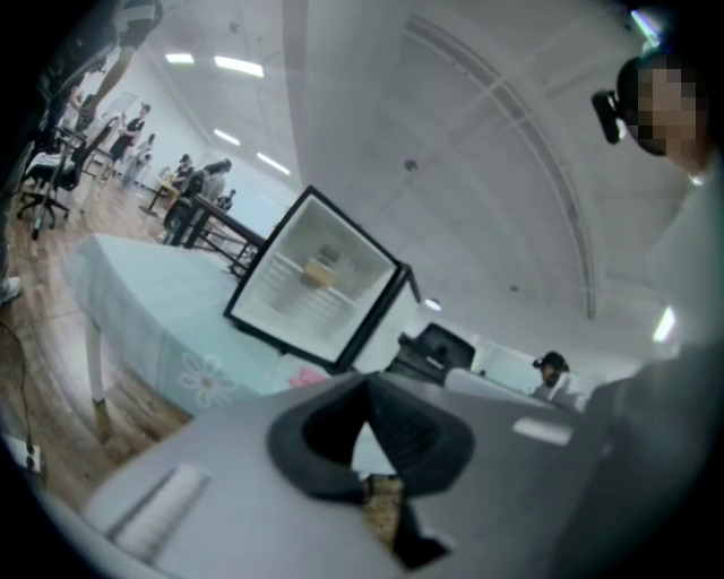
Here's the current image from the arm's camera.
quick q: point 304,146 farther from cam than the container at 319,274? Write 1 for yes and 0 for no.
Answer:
1
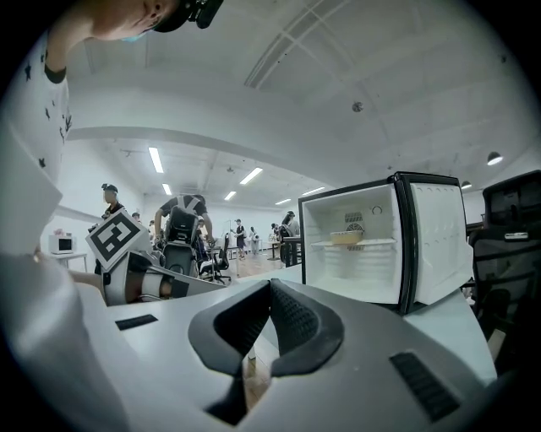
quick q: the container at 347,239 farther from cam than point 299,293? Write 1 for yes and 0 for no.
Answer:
1
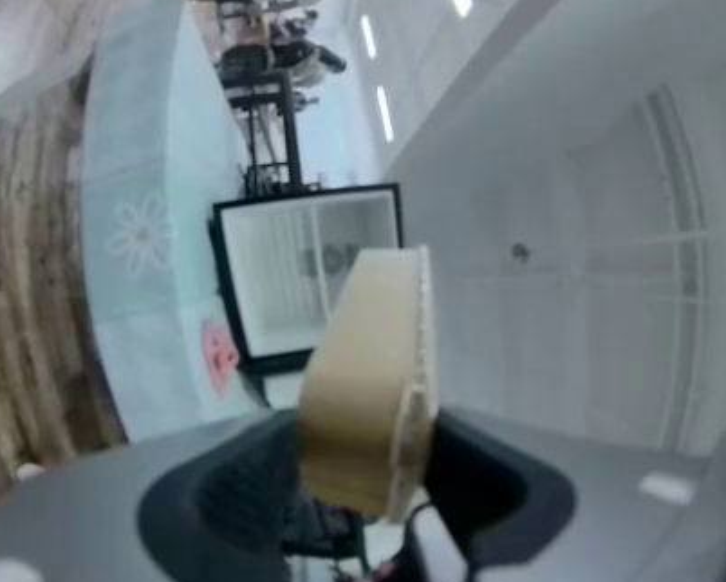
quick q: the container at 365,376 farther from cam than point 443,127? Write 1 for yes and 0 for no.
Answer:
0
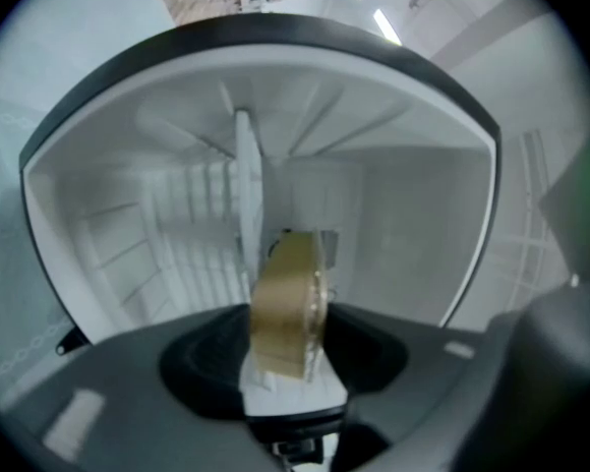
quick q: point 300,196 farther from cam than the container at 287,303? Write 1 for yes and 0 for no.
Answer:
1
